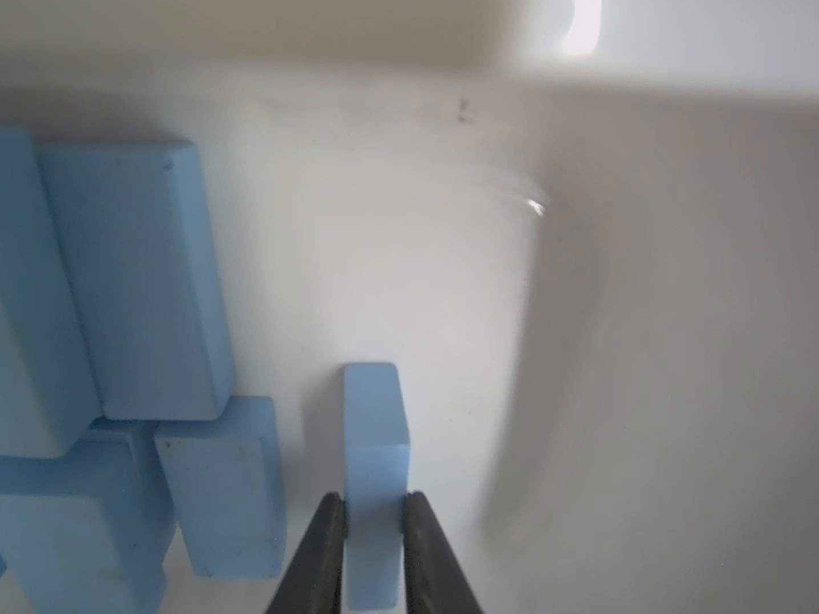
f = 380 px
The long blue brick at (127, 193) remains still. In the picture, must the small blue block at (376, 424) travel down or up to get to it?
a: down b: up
b

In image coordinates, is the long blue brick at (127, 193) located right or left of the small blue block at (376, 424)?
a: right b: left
b

